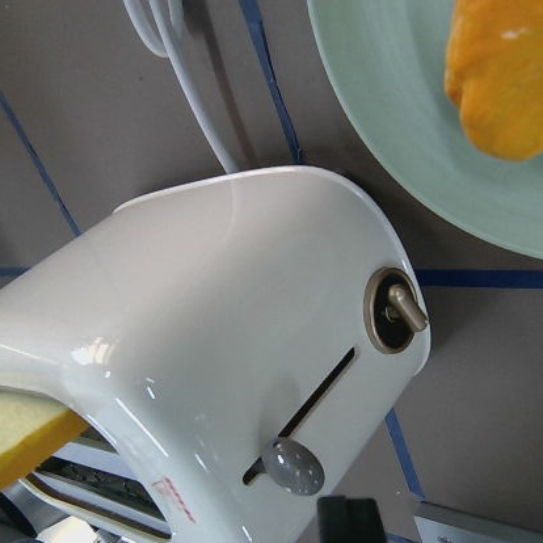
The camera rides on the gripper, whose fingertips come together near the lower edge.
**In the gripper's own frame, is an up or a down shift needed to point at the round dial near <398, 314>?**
up

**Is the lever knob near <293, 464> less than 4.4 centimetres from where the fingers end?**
no

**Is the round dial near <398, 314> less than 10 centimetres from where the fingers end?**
no

